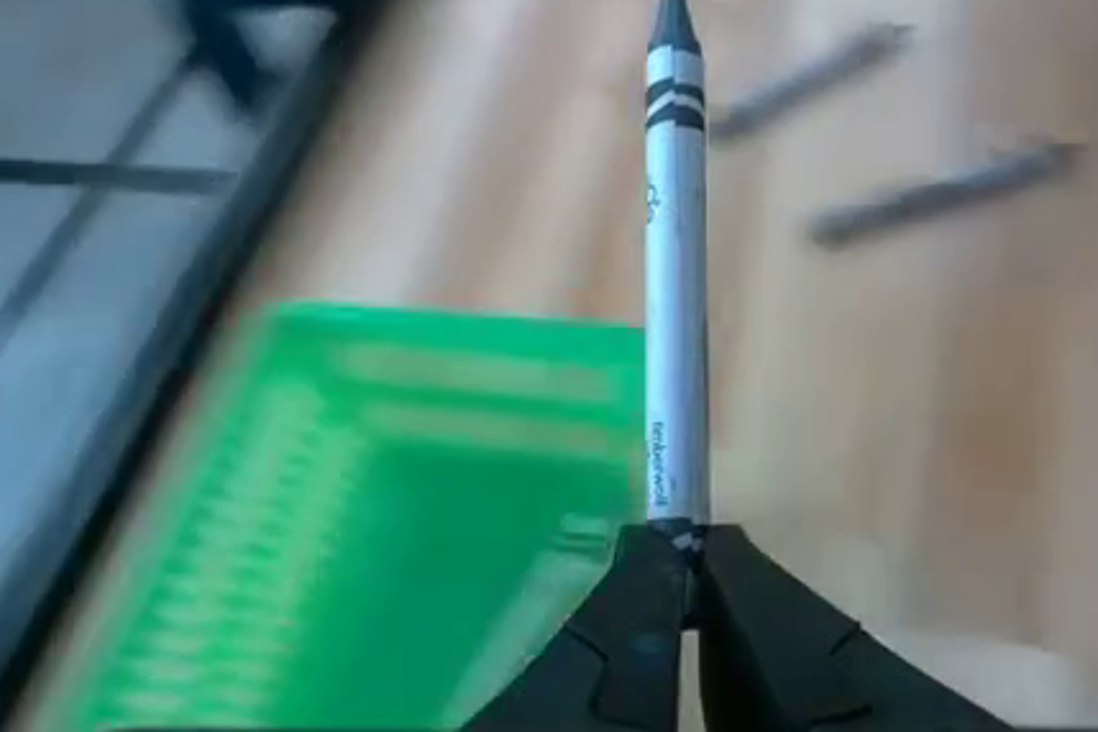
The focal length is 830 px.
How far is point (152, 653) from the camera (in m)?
0.191
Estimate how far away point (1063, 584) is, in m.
0.207
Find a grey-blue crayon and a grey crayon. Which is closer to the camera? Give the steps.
Grey-blue crayon: pixel (676, 152), depth ≈ 11.0 cm
Grey crayon: pixel (1019, 167), depth ≈ 27.2 cm
Comparison: 11.0 < 27.2
Answer: grey-blue crayon
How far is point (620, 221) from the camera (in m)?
0.291
